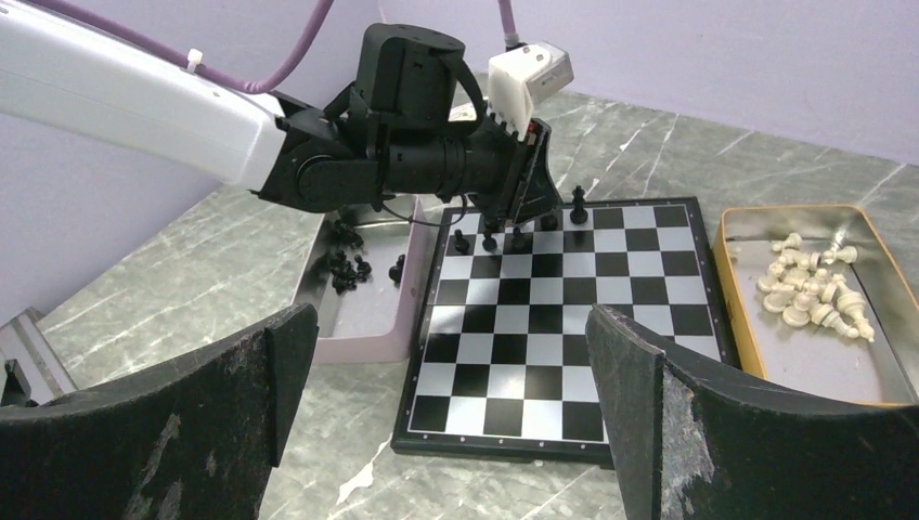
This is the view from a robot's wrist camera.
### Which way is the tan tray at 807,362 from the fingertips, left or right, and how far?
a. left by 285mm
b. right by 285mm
b. right by 285mm

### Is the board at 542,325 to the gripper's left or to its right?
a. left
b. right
b. right

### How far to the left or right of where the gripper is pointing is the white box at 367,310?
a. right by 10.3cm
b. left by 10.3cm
b. left by 10.3cm

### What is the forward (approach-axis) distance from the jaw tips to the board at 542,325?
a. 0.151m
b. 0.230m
a. 0.151m

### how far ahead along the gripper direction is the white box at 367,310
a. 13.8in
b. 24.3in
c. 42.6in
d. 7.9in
d. 7.9in

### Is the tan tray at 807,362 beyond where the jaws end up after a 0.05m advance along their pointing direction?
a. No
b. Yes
b. Yes

